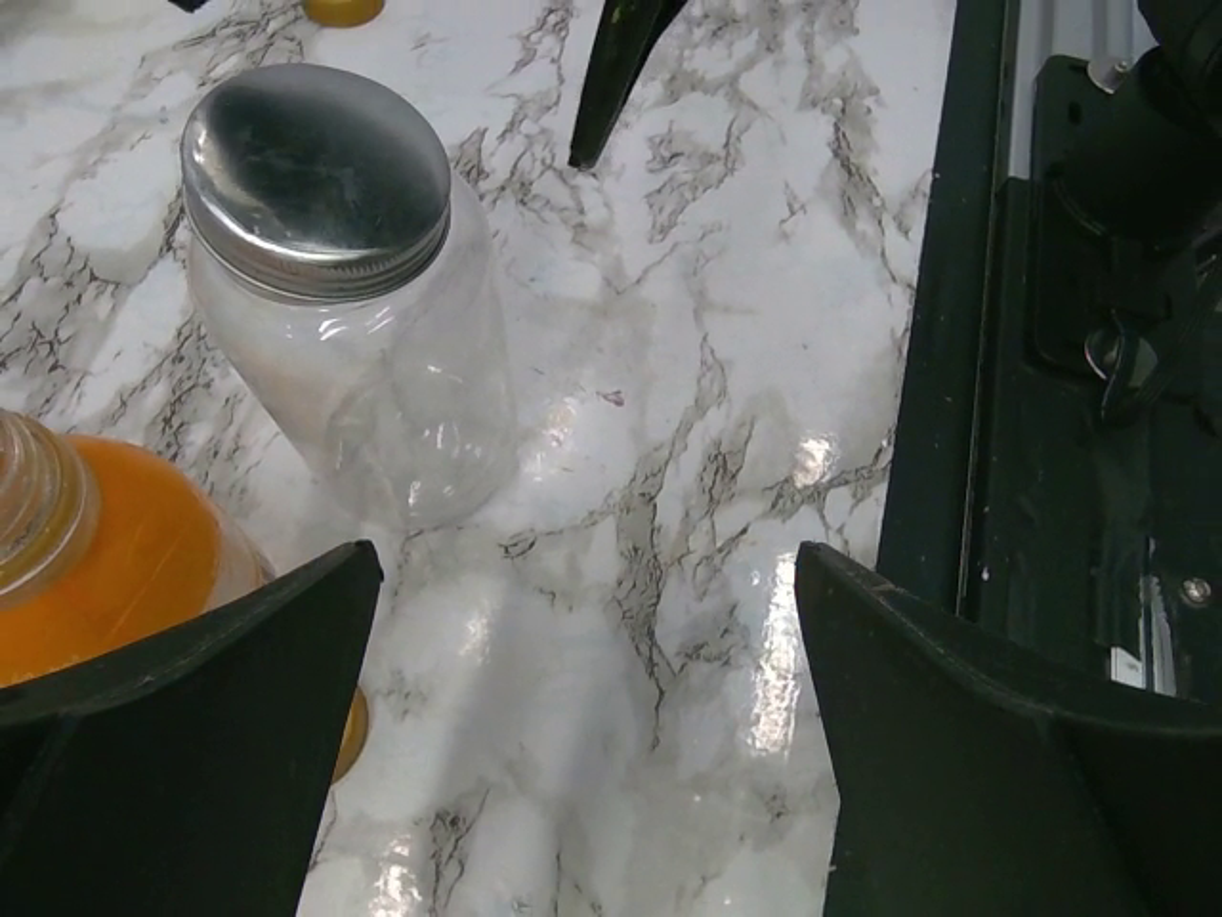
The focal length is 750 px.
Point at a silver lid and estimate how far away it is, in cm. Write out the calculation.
Pixel: (316, 176)
Opposite edges: (184, 182), (449, 182)
Apparent size = 449 - 184 = 265 px
True size ≈ 5.1 cm
Depth = focal length × true size / apparent size = 750 × 5.1 / 265 = 14.4 cm
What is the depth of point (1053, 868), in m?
0.065
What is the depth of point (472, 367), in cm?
20.2
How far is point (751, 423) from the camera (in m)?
0.288
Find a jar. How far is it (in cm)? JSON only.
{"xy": [340, 272], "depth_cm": 14.8}
